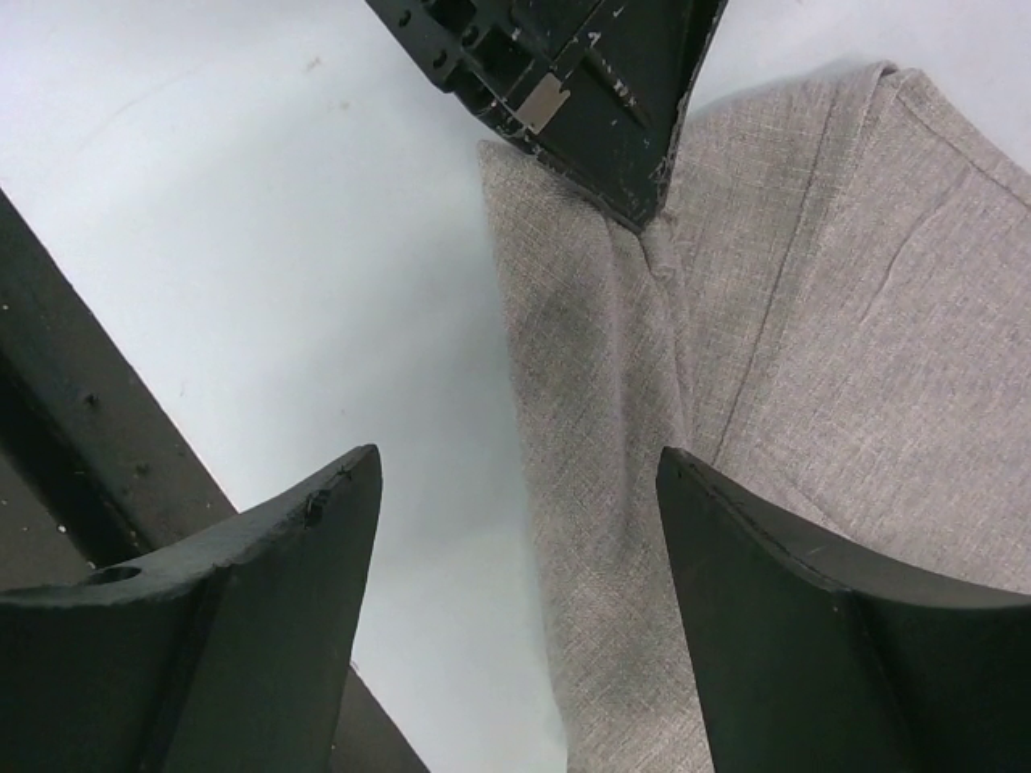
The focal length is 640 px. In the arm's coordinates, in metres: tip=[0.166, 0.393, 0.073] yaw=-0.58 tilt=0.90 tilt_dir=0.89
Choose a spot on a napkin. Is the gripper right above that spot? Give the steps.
Napkin: at (806, 322)
Where the gripper would land: (491, 432)
Gap right in the picture: about 0.108 m
Gap up in the picture: about 0.036 m
Picture right, in the arm's axes = (cos(yaw), sin(yaw)) = (cos(-0.58), sin(-0.58)) = (0.836, -0.548)
Picture up, in the arm's axes = (-sin(yaw), cos(yaw)) = (0.548, 0.836)
Move = gap right * picture right + gap up * picture up = 0.108 * (0.836, -0.548) + 0.036 * (0.548, 0.836) = (0.110, -0.029) m
Target = tip + move = (0.166, 0.393) + (0.110, -0.029) = (0.276, 0.364) m
Length of the move = sqrt(0.110^2 + (-0.029)^2) = 0.114 m
Lined up (within 0.02 m)? 0.114 >= 0.02, so no
